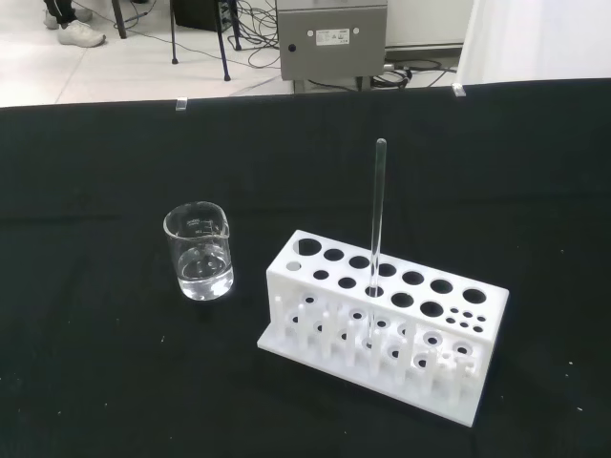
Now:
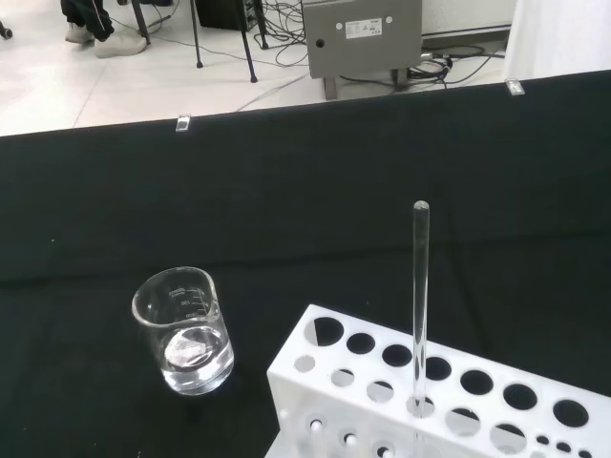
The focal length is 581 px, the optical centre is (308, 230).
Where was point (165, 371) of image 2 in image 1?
[181, 280]
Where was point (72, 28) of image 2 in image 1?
[50, 18]
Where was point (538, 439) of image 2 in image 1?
[451, 310]
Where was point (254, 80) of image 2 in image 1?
[227, 79]
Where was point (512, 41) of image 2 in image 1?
[464, 56]
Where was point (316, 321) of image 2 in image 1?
[300, 241]
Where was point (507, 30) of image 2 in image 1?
[461, 46]
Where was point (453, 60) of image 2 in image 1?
[413, 72]
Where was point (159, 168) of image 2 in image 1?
[164, 138]
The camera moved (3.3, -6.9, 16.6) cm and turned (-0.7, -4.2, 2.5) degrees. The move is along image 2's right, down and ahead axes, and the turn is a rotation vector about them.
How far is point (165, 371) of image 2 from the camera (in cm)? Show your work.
In image 1: (181, 280)
Lens distortion: small
Corrected for the turn = (181, 280) rotated by (0.7, 4.2, -2.5) degrees = (227, 277)
Disparity in y = 277 - 371 = -94 px
Pixels from centre = 277 - 230 = 47 px
Depth = (focal length * move down - pixels from centre * move ahead) / disparity = (581 * (-6.9) - 47 * 16.6) / (-94) = (-4008.9 - 780.2) / (-94) = -4789.1 / (-94) = 50.9 cm
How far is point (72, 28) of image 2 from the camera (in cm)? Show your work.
In image 1: (50, 18)
Lens distortion: small
Corrected for the turn = (50, 18) rotated by (0.7, 4.2, -2.5) degrees = (90, 27)
Disparity in x = 90 - 72 = 18 px
Pixels from centre = 90 - 308 = -218 px
Depth = (focal length * move right - pixels from centre * move ahead) / disparity = (581 * 3.3 - (-218) * 16.6) / 18 = (1917.3 - (-3618.8)) / 18 = 5536.1 / 18 = 307.6 cm
